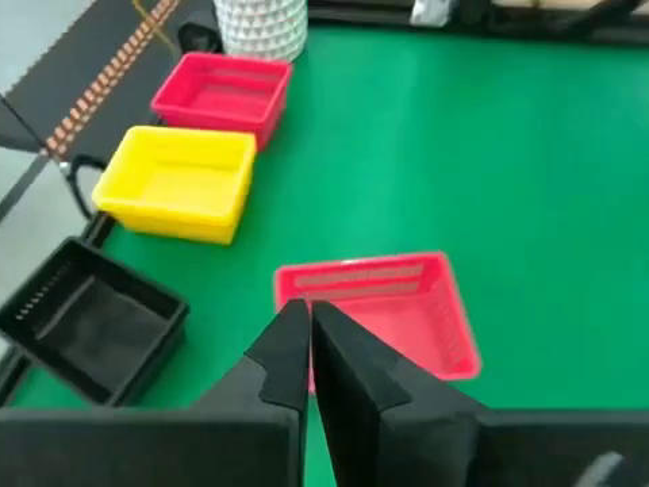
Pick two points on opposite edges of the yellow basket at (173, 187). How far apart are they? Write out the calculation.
Actual span ≈ 12.1 cm
Opposite edges: (165, 234), (180, 128)
Span in the image = √((180 − 165)² + (234 − 128)²) = 107 px
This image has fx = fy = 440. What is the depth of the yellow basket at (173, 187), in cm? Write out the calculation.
Depth = focal length × actual span / span in the image = 440 × 12.1 / 107 = 49.8 cm
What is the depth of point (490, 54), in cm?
61.8
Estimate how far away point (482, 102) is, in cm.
56.7
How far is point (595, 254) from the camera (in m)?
0.429
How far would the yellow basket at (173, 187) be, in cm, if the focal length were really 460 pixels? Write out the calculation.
Depth = focal length × actual span / span in the image = 460 × 12.1 / 107 = 52.0 cm
